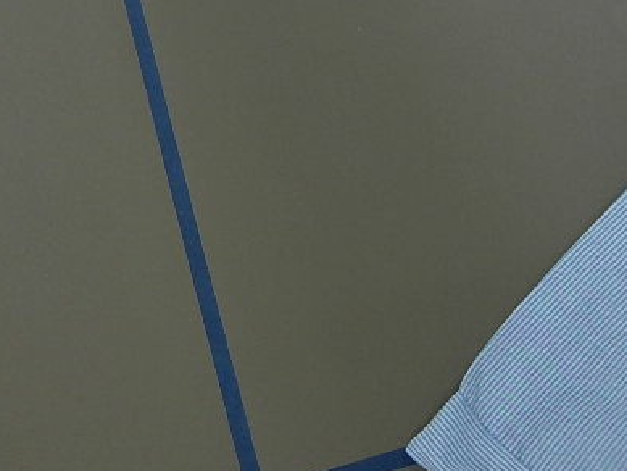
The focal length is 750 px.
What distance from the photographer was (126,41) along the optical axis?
462mm

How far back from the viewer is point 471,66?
1.474 feet

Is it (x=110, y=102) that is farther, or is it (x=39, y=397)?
(x=110, y=102)

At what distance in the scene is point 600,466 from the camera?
15.69 inches

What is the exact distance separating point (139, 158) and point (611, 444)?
0.31 m

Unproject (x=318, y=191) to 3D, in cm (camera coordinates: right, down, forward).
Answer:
(0.3, -2.6, 43.9)

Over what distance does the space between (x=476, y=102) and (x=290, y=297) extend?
16.0 cm

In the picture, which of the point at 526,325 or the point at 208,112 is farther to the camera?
the point at 208,112

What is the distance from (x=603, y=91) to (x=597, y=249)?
0.10m

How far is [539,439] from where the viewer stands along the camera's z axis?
40.6 centimetres

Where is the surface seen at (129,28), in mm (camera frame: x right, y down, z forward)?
(-115, -129, 464)

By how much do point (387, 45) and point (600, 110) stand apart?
0.435 ft

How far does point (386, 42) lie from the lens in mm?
455

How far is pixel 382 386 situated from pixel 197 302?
114 mm

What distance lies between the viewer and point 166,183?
1.456ft

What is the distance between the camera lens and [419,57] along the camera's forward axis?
45.2 centimetres

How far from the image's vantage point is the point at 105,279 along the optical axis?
43.4 centimetres

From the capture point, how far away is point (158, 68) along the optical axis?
0.46 m

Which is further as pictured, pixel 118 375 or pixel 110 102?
pixel 110 102

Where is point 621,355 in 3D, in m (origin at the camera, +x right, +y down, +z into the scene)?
(0.168, 0.066, 0.412)

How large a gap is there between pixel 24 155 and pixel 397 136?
0.734 ft
